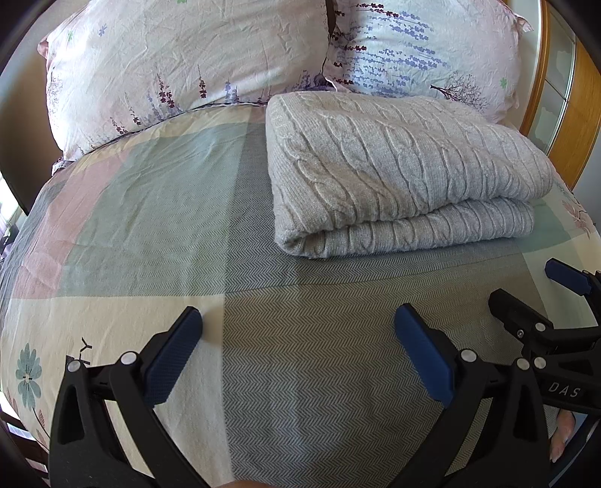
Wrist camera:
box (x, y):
Not in frame
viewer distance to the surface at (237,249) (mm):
137
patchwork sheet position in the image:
(158,210)
